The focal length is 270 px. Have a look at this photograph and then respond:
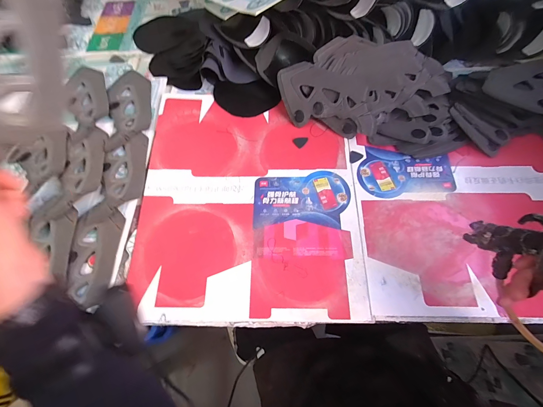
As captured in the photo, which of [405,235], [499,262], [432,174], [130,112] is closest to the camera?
[499,262]

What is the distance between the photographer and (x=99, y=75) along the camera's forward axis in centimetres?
64.8

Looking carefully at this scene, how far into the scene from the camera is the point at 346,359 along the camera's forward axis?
0.507 m

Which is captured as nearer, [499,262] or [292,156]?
[499,262]

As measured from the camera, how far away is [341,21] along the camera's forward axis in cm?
55.1

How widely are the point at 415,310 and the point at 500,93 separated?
452 mm

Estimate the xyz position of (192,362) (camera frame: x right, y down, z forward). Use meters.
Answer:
(-0.299, 0.600, 1.021)

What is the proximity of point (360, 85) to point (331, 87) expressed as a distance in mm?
57

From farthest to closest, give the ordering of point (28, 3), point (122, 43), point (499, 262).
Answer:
point (122, 43), point (499, 262), point (28, 3)

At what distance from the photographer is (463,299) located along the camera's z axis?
1.363 ft

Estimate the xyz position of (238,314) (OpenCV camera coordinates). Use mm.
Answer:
(-51, 171, 417)

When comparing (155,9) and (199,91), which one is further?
(155,9)

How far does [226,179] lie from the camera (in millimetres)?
517

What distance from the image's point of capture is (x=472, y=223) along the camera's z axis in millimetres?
471

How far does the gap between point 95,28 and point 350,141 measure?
29.89 inches

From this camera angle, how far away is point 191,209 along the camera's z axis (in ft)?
1.605

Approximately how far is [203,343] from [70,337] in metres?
0.911

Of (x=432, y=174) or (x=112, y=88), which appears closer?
(x=432, y=174)

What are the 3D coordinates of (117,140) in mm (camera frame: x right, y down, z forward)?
(-314, -128, 553)

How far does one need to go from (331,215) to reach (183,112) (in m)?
0.381

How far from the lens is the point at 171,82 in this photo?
62.6 centimetres

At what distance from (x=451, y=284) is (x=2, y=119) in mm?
590

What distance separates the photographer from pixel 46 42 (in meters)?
0.248
